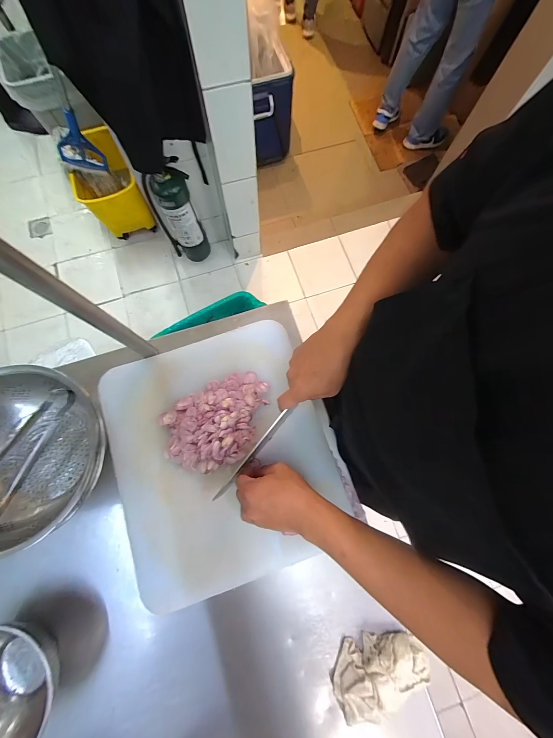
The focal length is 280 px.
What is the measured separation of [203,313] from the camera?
0.995 metres

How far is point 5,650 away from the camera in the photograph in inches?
16.33

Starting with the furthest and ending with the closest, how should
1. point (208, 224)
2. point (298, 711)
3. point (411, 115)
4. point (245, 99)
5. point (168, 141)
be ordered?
point (411, 115)
point (208, 224)
point (168, 141)
point (245, 99)
point (298, 711)

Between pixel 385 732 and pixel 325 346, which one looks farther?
pixel 385 732

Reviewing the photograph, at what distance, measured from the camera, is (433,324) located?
8.64 inches

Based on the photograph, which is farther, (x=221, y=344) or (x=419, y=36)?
(x=419, y=36)

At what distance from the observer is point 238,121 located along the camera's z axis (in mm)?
881

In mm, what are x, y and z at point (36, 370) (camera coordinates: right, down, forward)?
(-350, 2, 414)

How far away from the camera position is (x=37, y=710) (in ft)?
1.326

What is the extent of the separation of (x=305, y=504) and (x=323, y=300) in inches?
47.80

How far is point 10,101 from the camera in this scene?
1625 mm

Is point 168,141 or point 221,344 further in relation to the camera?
point 168,141

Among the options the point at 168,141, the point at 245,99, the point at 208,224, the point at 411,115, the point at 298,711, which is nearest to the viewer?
the point at 298,711

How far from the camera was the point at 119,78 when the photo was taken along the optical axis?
0.780 m

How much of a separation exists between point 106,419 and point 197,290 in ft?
3.684

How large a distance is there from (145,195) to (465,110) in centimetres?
216.5

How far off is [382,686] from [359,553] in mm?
246

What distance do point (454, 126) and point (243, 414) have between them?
2599mm

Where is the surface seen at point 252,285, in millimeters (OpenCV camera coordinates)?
(-129, -446, 1503)

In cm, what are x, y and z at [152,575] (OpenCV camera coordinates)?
(-18.0, 29.8, 40.9)

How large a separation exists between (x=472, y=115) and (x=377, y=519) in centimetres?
154.6

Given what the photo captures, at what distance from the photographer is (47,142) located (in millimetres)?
1640

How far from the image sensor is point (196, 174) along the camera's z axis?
1.109 metres
